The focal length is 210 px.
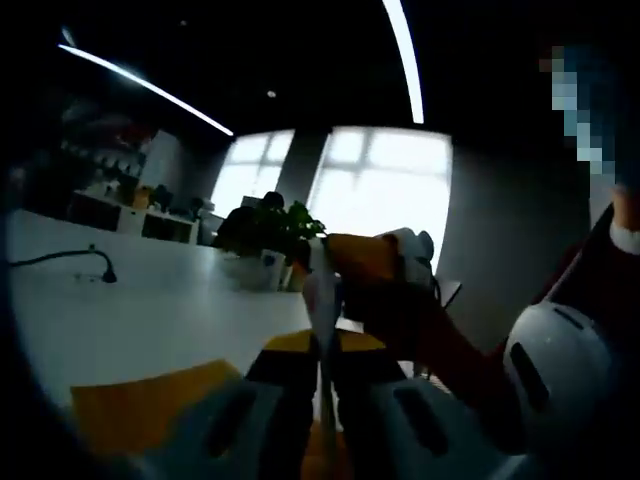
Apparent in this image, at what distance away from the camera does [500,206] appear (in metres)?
1.892

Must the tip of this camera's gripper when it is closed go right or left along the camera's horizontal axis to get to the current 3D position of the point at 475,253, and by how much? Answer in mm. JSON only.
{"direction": "right", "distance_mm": 1729}

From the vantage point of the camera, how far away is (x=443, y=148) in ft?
7.890

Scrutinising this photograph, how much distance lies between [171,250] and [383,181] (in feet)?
8.498

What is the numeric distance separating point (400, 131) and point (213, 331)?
3.265 meters

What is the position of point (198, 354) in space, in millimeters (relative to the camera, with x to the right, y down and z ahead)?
(-192, 172, 237)

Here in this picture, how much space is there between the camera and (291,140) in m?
3.535

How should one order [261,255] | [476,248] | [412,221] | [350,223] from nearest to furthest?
[261,255], [476,248], [412,221], [350,223]

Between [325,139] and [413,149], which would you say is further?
[325,139]

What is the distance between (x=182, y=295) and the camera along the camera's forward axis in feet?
1.346

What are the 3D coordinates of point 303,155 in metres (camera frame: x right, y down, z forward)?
(-0.389, -1.423, 3.340)

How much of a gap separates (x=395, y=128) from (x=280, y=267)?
9.669ft

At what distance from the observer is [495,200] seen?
6.361ft

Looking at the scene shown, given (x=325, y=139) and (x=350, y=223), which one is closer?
(x=350, y=223)

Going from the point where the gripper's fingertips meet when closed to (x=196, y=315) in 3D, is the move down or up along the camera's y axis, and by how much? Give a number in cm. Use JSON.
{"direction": "down", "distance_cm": 10.5}

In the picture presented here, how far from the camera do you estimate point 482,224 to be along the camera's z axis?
1996 millimetres

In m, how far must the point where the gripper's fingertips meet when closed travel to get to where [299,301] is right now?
0.621

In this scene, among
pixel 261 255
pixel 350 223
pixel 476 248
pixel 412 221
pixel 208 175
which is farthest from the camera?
pixel 208 175

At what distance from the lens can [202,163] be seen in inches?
180.71

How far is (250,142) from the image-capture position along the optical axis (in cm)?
408.4

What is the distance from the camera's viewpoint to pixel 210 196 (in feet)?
14.440

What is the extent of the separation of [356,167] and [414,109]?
1225 millimetres

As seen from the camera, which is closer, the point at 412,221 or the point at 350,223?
the point at 412,221

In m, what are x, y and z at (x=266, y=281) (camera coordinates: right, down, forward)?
(-0.218, 0.151, 0.731)

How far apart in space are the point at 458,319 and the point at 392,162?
2.218 meters

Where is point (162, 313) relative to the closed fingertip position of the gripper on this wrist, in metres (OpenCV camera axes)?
(-0.310, 0.090, 0.167)

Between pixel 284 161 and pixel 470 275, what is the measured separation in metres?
3.367
